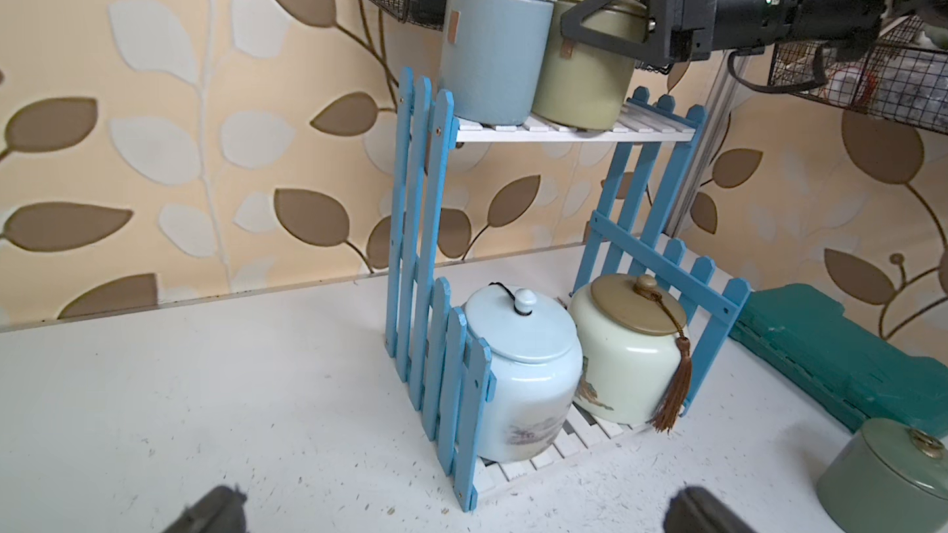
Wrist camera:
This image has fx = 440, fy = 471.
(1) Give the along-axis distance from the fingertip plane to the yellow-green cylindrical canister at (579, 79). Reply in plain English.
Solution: Moving straight along its axis, the tool tip reaches the level of the yellow-green cylindrical canister at (579, 79) after 0.311 m.
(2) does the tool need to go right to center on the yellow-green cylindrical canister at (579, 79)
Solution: yes
